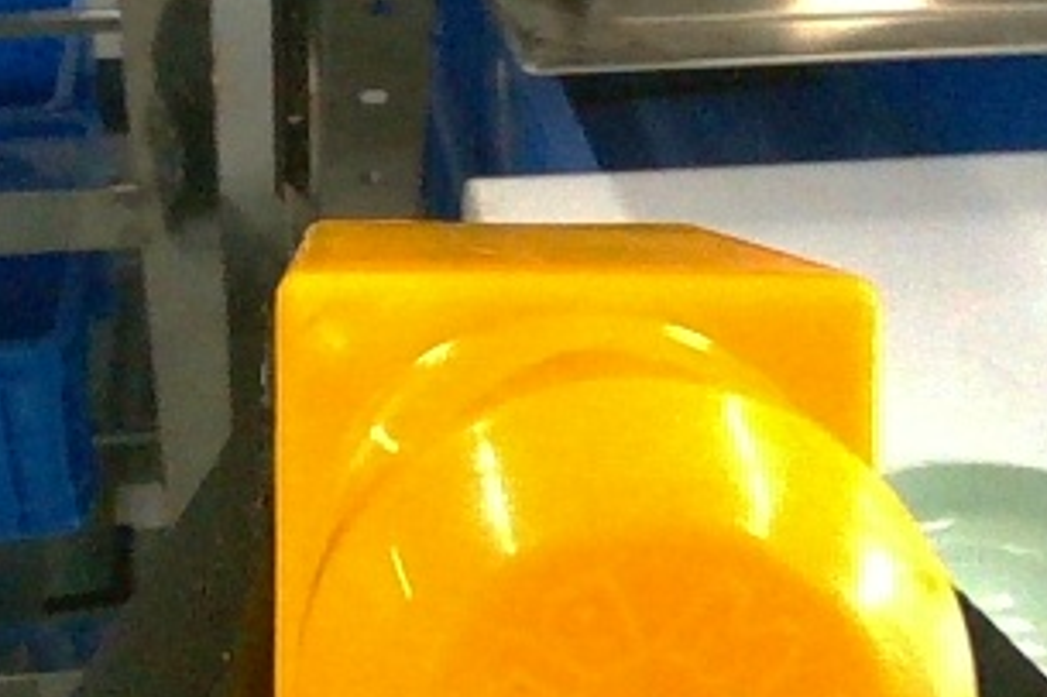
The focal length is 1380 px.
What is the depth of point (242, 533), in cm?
7.4
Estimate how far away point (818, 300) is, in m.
0.073
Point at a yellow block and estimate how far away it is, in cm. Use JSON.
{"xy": [629, 681], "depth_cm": 6.3}
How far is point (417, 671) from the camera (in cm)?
6.4
